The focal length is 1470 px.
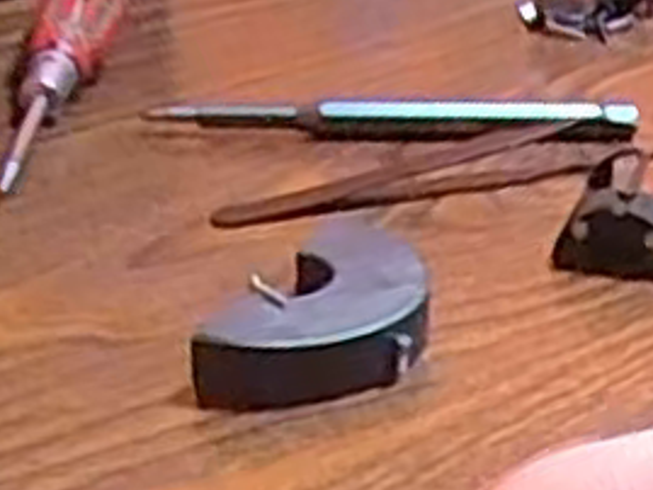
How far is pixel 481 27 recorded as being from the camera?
542 millimetres

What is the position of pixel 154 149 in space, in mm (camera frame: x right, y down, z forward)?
(-47, -26, 414)

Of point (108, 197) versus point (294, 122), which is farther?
point (294, 122)

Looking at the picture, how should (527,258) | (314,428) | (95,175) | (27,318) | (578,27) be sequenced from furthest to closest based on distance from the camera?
(578,27)
(95,175)
(527,258)
(27,318)
(314,428)

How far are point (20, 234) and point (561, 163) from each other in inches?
5.78

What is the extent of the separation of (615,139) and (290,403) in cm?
17.0

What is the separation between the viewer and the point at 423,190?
38.6cm

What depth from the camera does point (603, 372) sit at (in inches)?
11.76

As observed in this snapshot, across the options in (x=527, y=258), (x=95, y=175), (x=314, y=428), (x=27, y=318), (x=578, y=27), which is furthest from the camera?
(x=578, y=27)

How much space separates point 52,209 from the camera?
374 mm

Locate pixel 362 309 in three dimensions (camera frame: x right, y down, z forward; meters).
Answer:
(0.007, 0.013, 0.295)

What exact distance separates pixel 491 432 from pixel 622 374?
1.47 inches

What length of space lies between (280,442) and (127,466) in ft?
0.091

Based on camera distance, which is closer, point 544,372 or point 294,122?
point 544,372

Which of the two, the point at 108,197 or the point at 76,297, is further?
the point at 108,197

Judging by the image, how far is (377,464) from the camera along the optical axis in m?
0.267

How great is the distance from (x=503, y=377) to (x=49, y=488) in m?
0.092

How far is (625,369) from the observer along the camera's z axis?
30.0 centimetres

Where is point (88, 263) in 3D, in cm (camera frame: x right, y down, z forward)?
(-5.4, 0.4, 34.8)

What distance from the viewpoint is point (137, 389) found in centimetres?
29.3

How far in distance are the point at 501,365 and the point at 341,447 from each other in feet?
0.150

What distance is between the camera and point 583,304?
0.329 meters

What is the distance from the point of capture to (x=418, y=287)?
1.007 ft
